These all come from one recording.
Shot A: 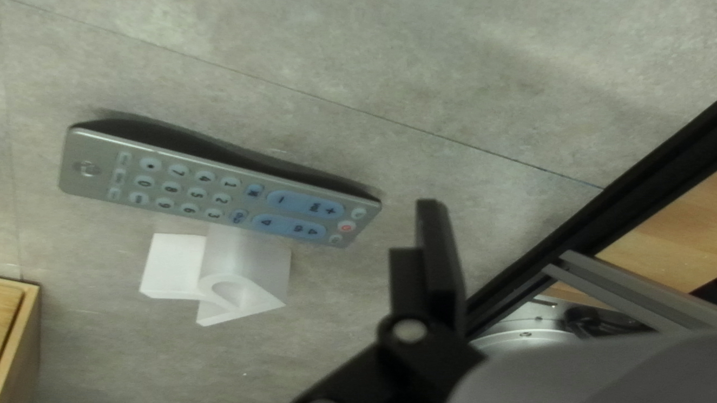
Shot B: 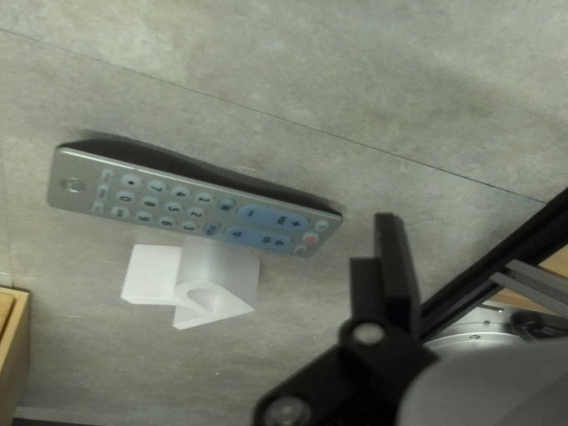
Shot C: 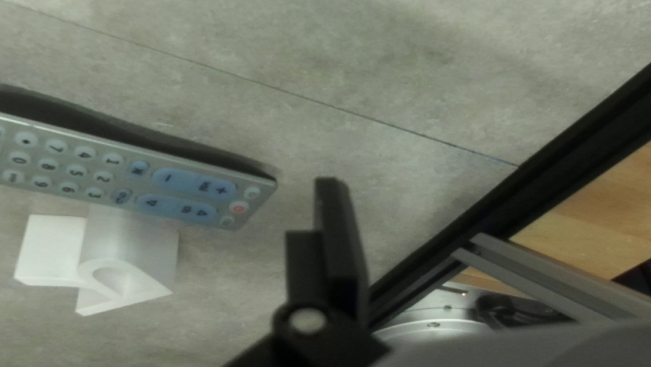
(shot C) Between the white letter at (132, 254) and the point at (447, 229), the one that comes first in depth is the white letter at (132, 254).
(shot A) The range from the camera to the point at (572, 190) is 325 mm.
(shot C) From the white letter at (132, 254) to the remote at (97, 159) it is 68 mm.
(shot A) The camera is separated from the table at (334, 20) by 239 mm.
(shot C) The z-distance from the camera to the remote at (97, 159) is 275 mm.
